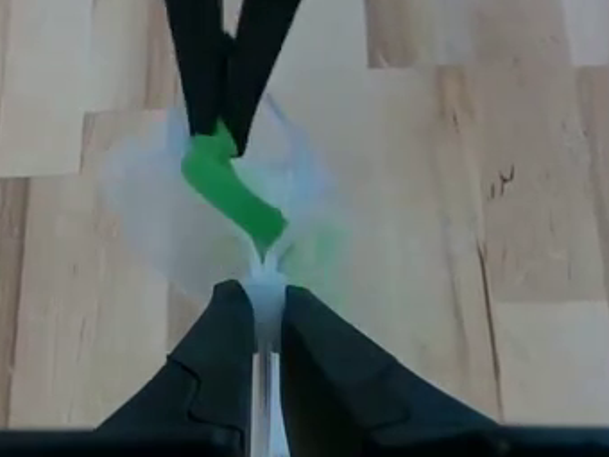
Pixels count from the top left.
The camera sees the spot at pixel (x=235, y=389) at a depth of 6.7 cm.
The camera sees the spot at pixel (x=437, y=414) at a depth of 6.5 cm.
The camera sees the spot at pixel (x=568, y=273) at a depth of 25.6 cm.
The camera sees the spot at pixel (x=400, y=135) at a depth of 26.8 cm.
